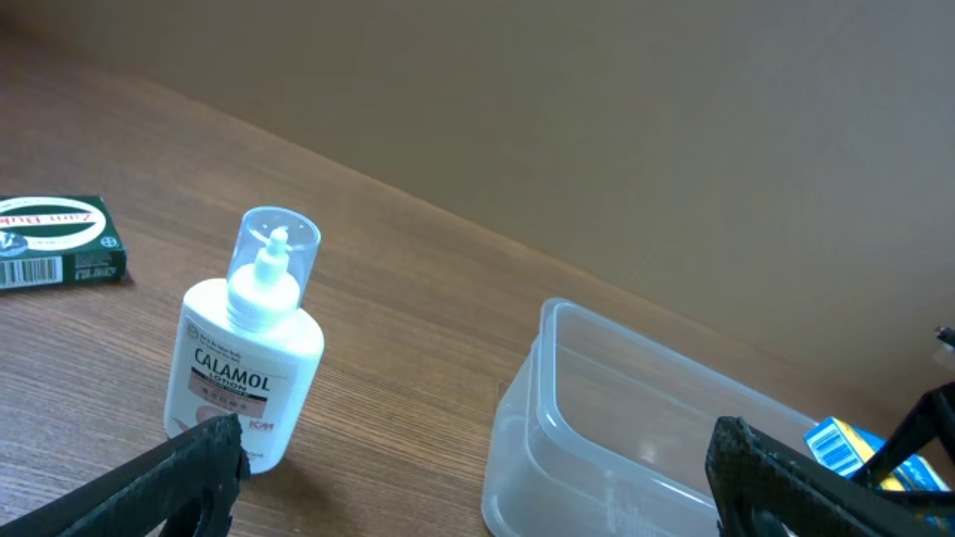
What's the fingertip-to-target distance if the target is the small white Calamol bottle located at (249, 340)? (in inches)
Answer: 5 inches in a straight line.
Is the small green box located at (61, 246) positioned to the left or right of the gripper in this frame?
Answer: I'd say left.
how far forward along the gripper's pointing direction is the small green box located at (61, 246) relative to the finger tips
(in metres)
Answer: 0.18 metres more.
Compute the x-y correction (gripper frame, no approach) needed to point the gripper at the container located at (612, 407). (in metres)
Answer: You'd move 0.10 metres to the right and 0.18 metres down.
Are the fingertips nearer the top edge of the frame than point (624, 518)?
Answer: Yes.
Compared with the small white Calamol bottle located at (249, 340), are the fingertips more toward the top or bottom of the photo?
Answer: The fingertips are nearer the bottom of the photo than the small white Calamol bottle located at (249, 340).
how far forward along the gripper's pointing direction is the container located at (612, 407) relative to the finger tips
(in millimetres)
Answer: About 213 millimetres.
